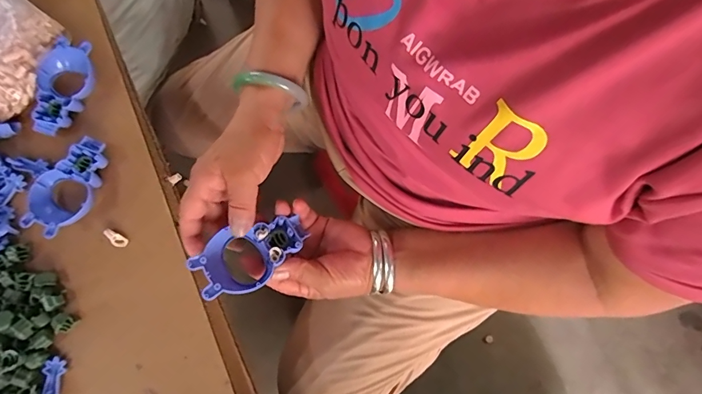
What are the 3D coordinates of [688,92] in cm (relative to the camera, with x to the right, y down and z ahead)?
(13.3, -4.1, 16.1)

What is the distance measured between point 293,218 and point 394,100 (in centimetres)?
16.7

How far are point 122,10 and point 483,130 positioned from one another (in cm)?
70.8

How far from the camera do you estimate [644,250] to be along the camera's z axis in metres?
0.248

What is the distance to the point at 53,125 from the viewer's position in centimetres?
43.0

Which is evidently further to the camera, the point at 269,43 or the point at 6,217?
the point at 6,217

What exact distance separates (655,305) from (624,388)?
2.028ft

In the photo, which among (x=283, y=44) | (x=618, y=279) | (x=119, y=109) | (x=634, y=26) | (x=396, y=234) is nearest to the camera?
(x=634, y=26)

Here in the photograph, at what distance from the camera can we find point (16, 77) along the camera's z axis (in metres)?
0.426

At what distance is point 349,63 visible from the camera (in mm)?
286

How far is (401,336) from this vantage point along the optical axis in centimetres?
41.7

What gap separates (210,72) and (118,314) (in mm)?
294

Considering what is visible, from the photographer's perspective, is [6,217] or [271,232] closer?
[271,232]

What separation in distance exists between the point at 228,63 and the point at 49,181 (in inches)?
9.02

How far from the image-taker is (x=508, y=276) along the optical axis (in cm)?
32.9

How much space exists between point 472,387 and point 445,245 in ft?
1.789

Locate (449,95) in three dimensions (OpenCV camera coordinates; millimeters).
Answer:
(55, -56, 227)

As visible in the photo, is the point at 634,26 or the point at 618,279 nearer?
the point at 634,26

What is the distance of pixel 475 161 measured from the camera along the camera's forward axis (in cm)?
24.0

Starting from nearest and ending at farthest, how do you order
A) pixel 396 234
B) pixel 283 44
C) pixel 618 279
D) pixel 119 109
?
pixel 618 279 < pixel 283 44 < pixel 396 234 < pixel 119 109

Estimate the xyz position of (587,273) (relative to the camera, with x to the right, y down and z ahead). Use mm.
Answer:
(177, 58, 306)

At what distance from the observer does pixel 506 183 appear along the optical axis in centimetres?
24.0

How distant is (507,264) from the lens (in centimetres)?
33.0
